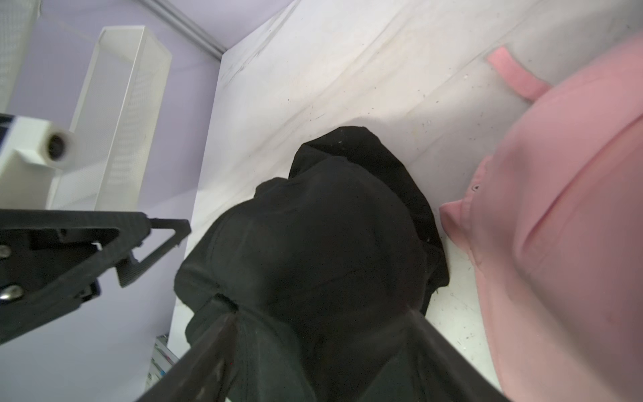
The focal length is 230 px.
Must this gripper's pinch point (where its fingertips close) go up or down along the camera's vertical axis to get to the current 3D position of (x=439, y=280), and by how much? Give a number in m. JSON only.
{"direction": "down", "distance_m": 0.022}

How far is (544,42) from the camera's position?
0.688 feet

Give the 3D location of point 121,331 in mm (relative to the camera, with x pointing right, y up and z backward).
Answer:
(-431, -274, -493)

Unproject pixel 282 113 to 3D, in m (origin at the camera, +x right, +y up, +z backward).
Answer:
(-0.066, 0.149, -0.429)

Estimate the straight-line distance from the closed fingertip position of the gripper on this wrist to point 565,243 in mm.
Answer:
118

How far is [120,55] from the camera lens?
0.451 meters

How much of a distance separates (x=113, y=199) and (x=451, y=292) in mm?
495

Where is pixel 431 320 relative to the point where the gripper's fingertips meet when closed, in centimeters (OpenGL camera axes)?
(11.0, -6.1, -12.3)

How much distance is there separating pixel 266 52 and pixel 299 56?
0.420ft

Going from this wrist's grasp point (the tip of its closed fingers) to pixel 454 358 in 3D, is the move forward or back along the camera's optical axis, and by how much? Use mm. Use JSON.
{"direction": "back", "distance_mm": 28}

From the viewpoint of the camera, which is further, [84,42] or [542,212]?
[84,42]

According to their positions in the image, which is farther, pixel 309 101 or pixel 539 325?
pixel 309 101

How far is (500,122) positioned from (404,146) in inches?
3.56

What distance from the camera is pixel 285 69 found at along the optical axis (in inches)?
17.81

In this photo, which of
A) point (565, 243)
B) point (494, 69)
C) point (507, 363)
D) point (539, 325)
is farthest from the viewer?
point (494, 69)

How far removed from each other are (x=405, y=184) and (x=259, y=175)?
282mm

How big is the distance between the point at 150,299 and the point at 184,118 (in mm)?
426

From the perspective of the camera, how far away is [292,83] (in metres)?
0.429

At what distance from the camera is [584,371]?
0.363 ft

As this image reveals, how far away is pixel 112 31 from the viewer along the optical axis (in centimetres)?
41.4

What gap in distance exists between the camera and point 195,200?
57.5cm

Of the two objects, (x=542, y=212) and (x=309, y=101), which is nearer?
(x=542, y=212)

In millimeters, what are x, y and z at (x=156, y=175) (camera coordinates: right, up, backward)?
(-387, 49, -543)

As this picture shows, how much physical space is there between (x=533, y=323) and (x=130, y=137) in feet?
1.785

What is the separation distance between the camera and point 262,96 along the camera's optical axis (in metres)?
0.484

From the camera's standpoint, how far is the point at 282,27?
1.611 feet

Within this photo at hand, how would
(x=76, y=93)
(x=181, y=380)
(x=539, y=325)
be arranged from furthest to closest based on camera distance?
1. (x=76, y=93)
2. (x=539, y=325)
3. (x=181, y=380)
